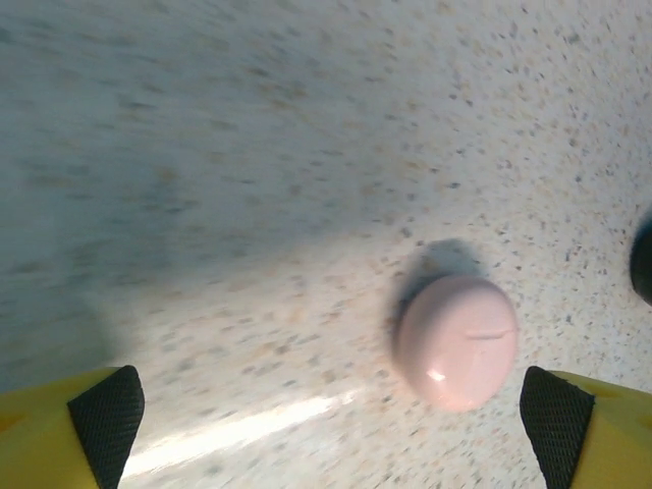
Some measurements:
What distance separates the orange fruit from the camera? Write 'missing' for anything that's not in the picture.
missing
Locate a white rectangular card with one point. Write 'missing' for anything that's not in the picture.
missing
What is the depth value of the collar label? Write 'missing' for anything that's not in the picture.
missing
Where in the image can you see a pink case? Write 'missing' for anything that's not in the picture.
(455, 341)
